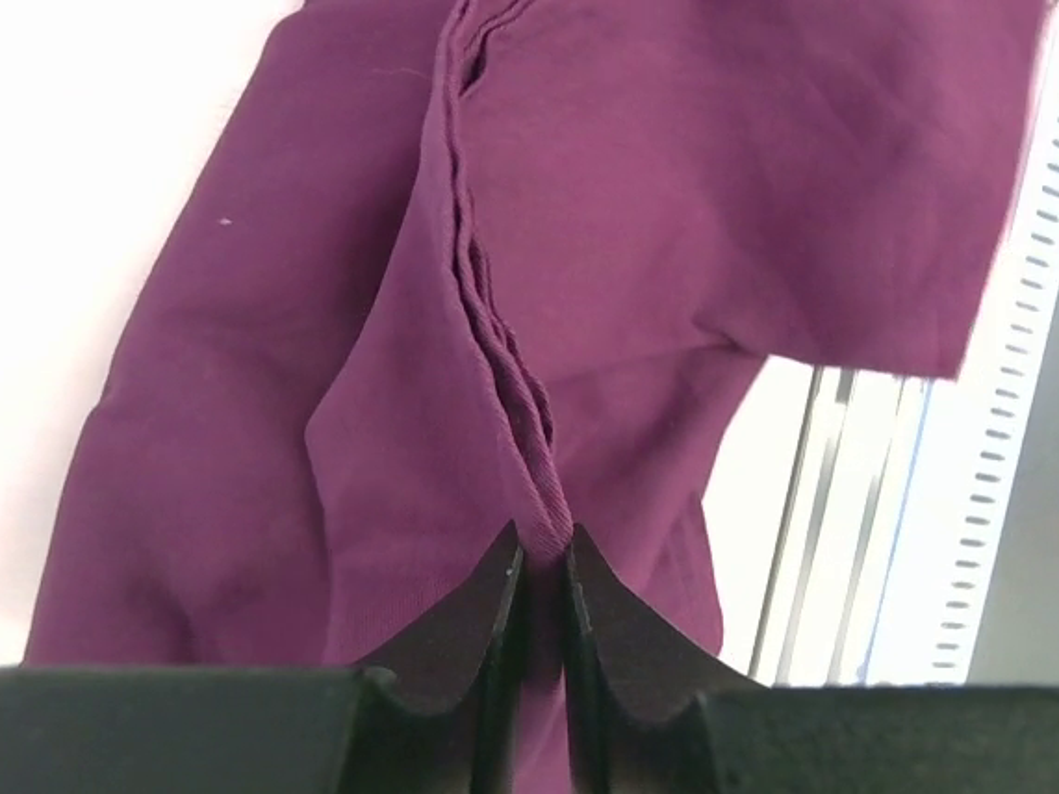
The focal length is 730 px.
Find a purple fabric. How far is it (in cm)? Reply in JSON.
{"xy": [614, 203], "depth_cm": 21.3}
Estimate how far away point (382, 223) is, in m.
0.183
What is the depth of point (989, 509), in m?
0.363
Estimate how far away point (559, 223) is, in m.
0.208
